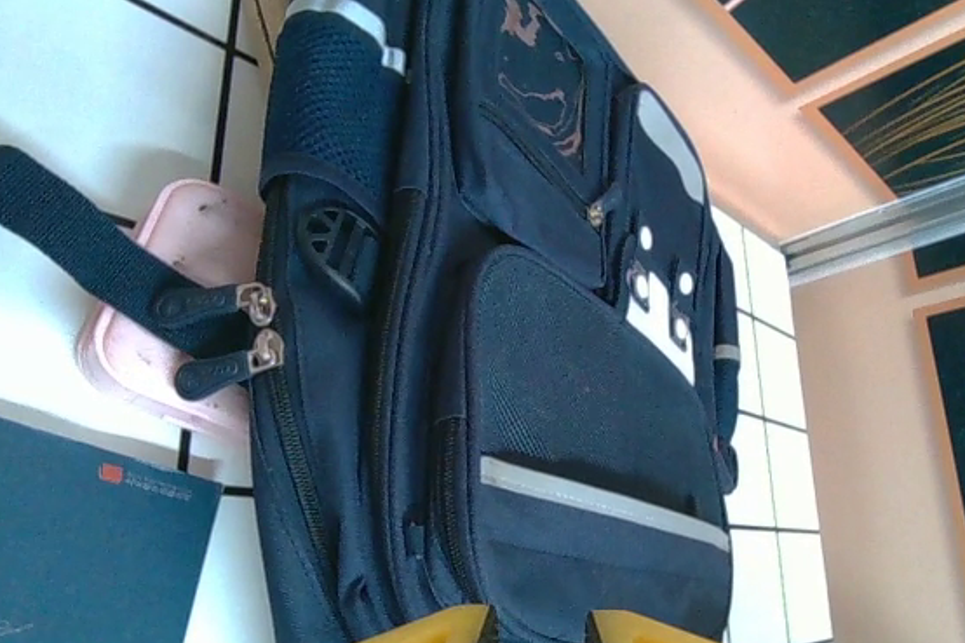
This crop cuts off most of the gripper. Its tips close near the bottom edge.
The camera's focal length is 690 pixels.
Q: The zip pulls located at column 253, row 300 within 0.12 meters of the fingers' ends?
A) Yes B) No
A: B)
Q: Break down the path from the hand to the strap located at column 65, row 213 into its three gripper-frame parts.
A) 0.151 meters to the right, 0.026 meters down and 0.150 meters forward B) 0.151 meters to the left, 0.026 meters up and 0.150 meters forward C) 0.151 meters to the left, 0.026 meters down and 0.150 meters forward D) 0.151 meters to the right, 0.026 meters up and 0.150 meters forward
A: B)
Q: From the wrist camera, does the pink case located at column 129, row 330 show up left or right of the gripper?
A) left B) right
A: A)
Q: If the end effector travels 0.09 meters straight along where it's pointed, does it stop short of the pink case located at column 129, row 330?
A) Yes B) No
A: A)
